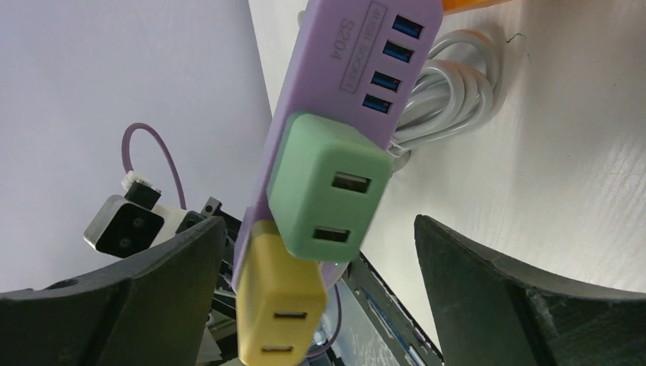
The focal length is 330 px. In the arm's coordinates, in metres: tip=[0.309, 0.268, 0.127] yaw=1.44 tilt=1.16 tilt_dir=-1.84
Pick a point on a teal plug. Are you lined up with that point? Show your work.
Teal plug: at (330, 171)
Where the gripper would land if it went straight down: (512, 155)
Error right in the image: about 0.023 m, ignoring height (the point only appears left of the landing spot because of the viewpoint)
Error up in the image: about 0.049 m, ignoring height (the point only appears below the landing spot because of the viewpoint)
Image right, in the arm's axes = (cos(yaw), sin(yaw)) = (cos(1.44), sin(1.44)) = (0.130, 0.991)
Image up, in the arm's axes = (-sin(yaw), cos(yaw)) = (-0.991, 0.130)
Move = error right * image right + error up * image up = 0.023 * (0.130, 0.991) + 0.049 * (-0.991, 0.130) = (-0.046, 0.029) m
New position = tip + move = (0.309, 0.268) + (-0.046, 0.029) = (0.263, 0.297) m
Length of the move = sqrt((-0.046)^2 + 0.029^2) = 0.054 m
Lined up (within 0.02 m)? 0.054 >= 0.02, so no
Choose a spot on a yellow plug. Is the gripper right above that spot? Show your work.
Yellow plug: at (281, 297)
Where the gripper would land if it went straight down: (512, 155)
Error right in the image: about 0.034 m, ignoring height (the point only appears left of the landing spot because of the viewpoint)
Error up in the image: about 0.011 m, ignoring height (the point only appears below the landing spot because of the viewpoint)
Image right, in the arm's axes = (cos(yaw), sin(yaw)) = (cos(1.44), sin(1.44)) = (0.130, 0.991)
Image up, in the arm's axes = (-sin(yaw), cos(yaw)) = (-0.991, 0.130)
Move = error right * image right + error up * image up = 0.034 * (0.130, 0.991) + 0.011 * (-0.991, 0.130) = (-0.006, 0.035) m
New position = tip + move = (0.309, 0.268) + (-0.006, 0.035) = (0.303, 0.303) m
Length of the move = sqrt((-0.006)^2 + 0.035^2) = 0.036 m
Lined up (within 0.02 m)? 0.036 >= 0.02, so no
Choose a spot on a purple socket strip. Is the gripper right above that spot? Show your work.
Purple socket strip: at (348, 27)
Where the gripper would land if it went straight down: (512, 155)
Error right in the image: about -0.013 m
Error up in the image: about 0.077 m
Image right, in the arm's axes = (cos(yaw), sin(yaw)) = (cos(1.44), sin(1.44)) = (0.130, 0.991)
Image up, in the arm's axes = (-sin(yaw), cos(yaw)) = (-0.991, 0.130)
Move = error right * image right + error up * image up = -0.013 * (0.130, 0.991) + 0.077 * (-0.991, 0.130) = (-0.078, -0.003) m
New position = tip + move = (0.309, 0.268) + (-0.078, -0.003) = (0.231, 0.265) m
Length of the move = sqrt((-0.078)^2 + (-0.003)^2) = 0.078 m
Lined up (within 0.02 m)? 0.078 >= 0.02, so no
